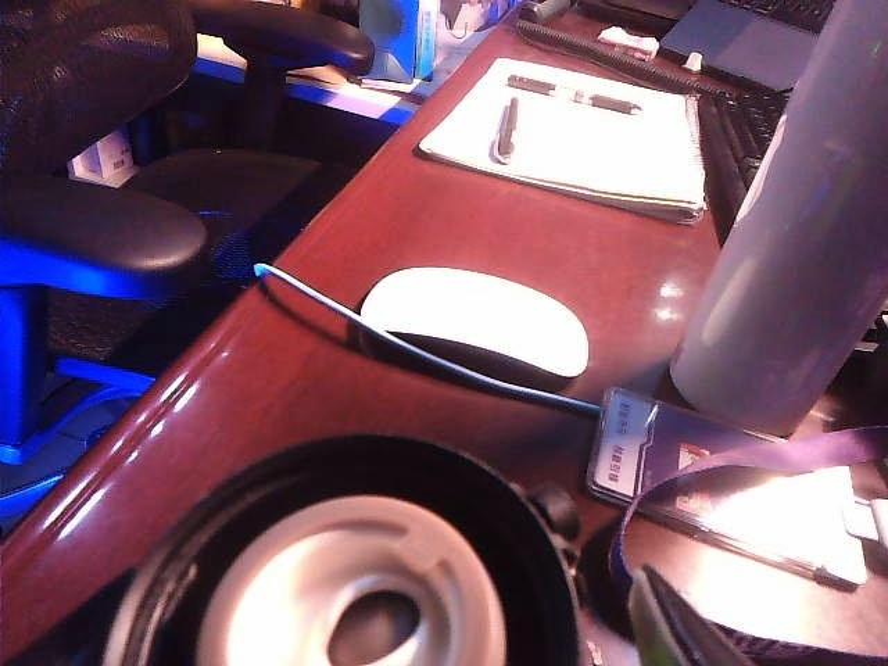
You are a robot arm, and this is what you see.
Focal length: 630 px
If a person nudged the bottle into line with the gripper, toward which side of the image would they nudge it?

left

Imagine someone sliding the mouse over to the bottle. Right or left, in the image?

right

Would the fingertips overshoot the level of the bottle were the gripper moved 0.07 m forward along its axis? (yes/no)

No

